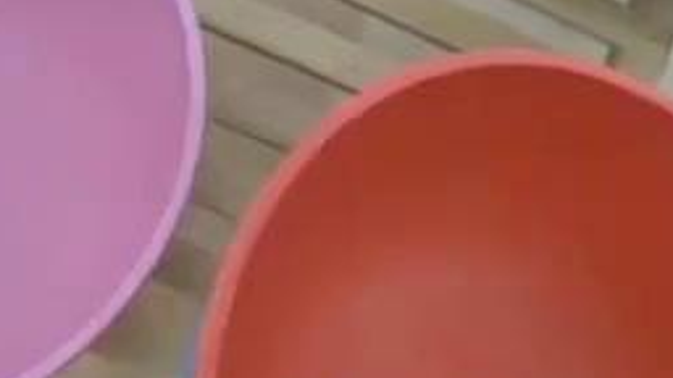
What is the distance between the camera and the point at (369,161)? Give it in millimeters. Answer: 182 millimeters.
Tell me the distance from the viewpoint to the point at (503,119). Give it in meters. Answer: 0.19 meters.
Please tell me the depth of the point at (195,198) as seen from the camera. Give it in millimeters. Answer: 255 millimeters.
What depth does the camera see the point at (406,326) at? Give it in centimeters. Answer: 21 centimeters.
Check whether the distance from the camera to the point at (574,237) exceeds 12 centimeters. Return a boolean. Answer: True
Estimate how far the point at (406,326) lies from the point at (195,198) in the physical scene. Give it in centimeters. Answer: 8 centimeters.
